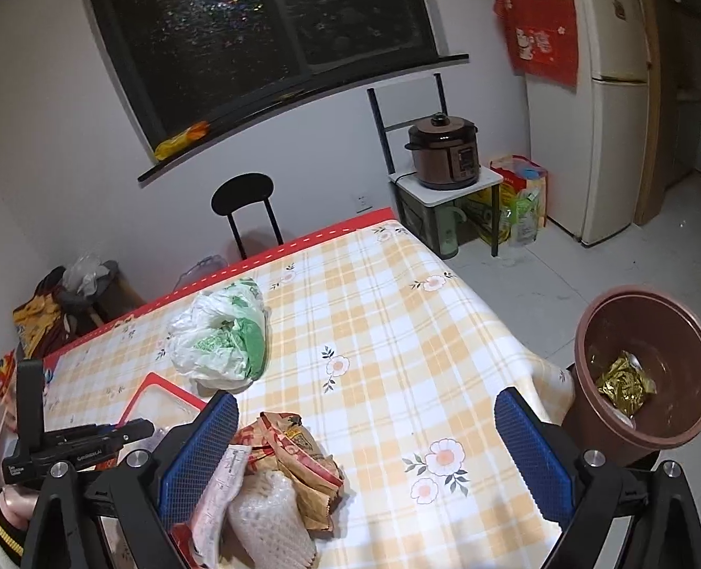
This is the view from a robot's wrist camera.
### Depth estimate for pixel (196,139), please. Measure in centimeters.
111.4 centimeters

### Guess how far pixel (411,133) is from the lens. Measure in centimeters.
114.9 centimeters

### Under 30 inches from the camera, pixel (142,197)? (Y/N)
N

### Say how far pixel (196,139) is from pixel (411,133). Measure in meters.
0.861 meters

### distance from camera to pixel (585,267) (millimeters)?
1238 millimeters

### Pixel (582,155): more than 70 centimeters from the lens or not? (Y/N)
Y

